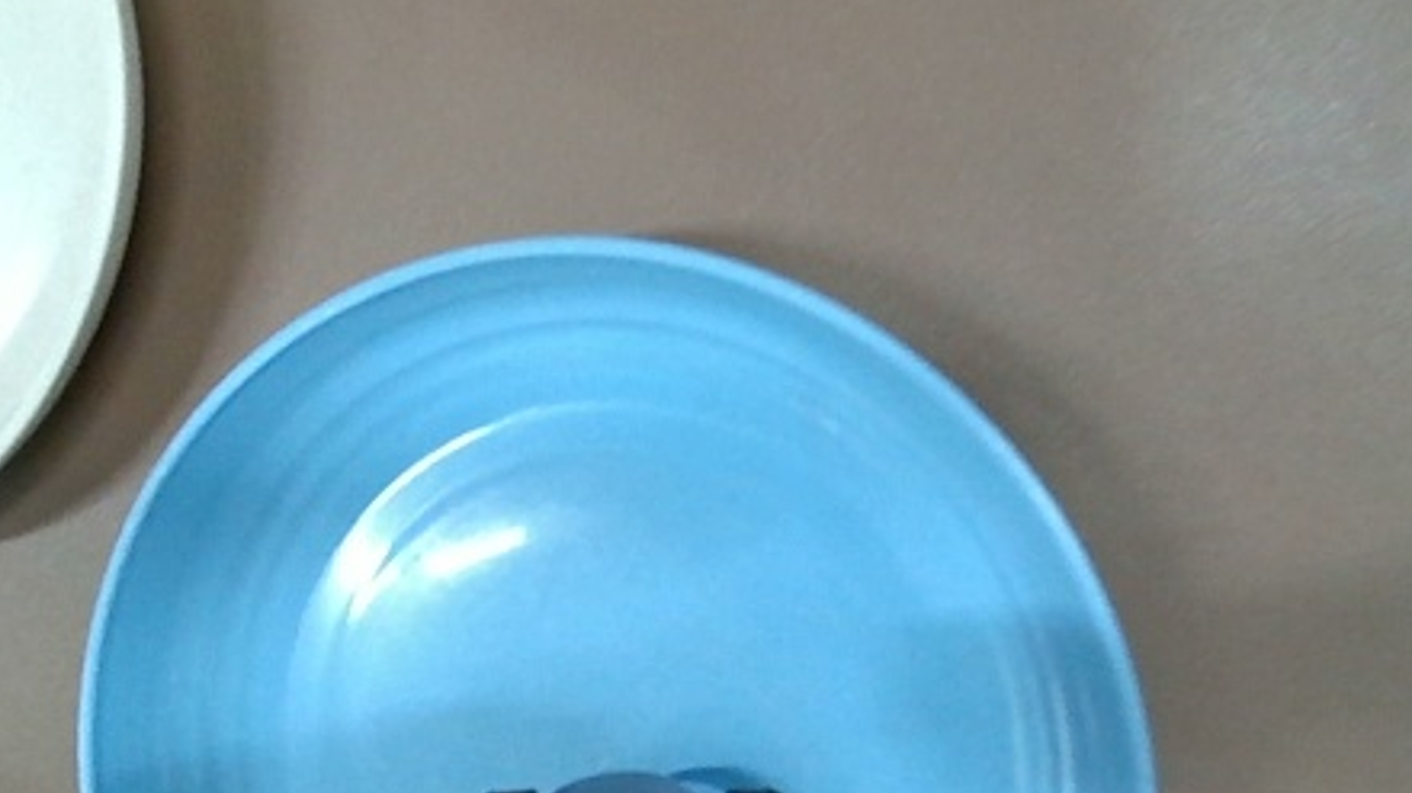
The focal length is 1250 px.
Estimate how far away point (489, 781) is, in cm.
24.6
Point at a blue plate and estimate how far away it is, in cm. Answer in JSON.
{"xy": [553, 512], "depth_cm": 24.0}
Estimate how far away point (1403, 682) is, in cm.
21.7
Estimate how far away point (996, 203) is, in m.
0.228
